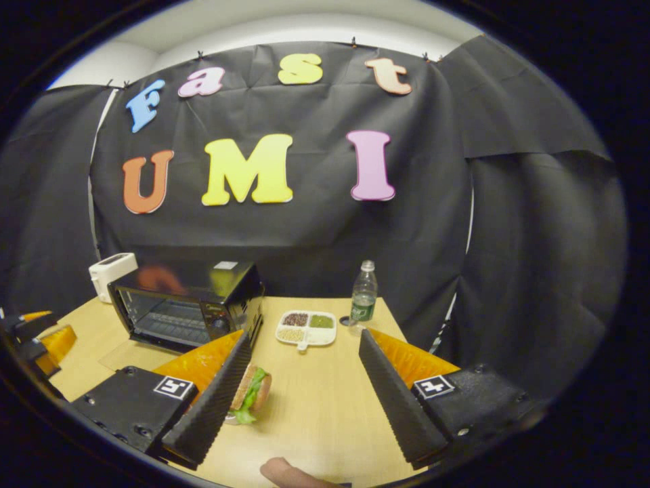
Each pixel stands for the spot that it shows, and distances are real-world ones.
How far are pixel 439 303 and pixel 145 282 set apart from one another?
110.3cm

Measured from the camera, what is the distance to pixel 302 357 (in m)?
0.45

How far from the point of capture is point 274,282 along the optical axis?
82.5cm

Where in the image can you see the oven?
(186, 305)

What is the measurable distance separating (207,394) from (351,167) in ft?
2.66

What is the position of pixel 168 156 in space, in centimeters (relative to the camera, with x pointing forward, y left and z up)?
(65.9, 63.1, 41.7)

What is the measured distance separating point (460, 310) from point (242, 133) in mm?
1229

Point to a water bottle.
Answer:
[363, 291]

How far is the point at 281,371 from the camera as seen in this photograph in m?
0.40

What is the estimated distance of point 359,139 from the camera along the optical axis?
735 millimetres

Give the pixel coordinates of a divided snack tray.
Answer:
[307, 327]

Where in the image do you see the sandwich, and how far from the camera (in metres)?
(250, 393), 0.212 metres

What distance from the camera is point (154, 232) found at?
0.72m

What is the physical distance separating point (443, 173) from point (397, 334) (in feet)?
2.39

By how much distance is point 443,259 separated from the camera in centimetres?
84.5

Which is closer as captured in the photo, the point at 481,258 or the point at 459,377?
the point at 459,377

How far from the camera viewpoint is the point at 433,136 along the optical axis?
74.9 cm

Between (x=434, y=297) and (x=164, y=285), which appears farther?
(x=434, y=297)

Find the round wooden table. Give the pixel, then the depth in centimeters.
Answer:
[314, 413], 27.9 centimeters

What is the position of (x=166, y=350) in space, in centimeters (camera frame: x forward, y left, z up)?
(38.0, 39.2, -30.9)

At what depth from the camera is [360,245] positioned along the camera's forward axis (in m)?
0.82

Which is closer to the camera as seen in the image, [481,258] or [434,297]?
[481,258]
